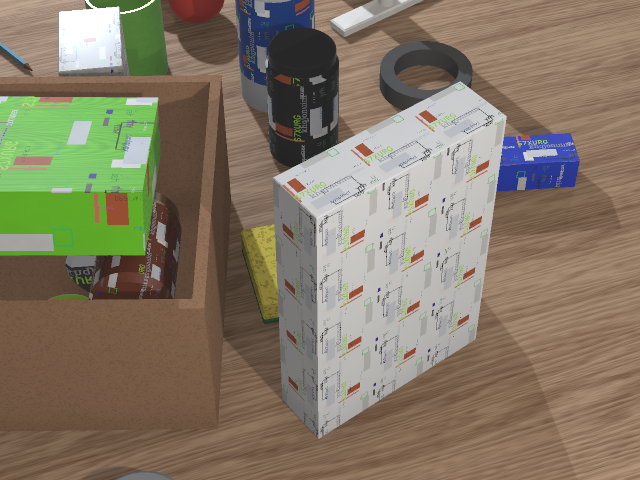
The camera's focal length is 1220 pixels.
Query: From the camera, how far is the point at (26, 215), in metres? Return JSON.
Result: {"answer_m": 0.987}
Query: Please tell me the depth of the jar seen at (302, 95) as seen from the camera. [metres] Return JSON.
Result: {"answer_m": 1.266}
Query: Estimate depth: the box seen at (384, 254). [metres] Return JSON.
Result: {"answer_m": 0.986}
Query: Depth check: which is nearer the camera, the point at (424, 367) or the point at (319, 10)? Return JSON.
Result: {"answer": "point at (424, 367)"}
Query: Estimate the distance that separates the point at (424, 367) and the jar seen at (302, 95). [metres] Return JSON.
Result: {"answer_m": 0.317}
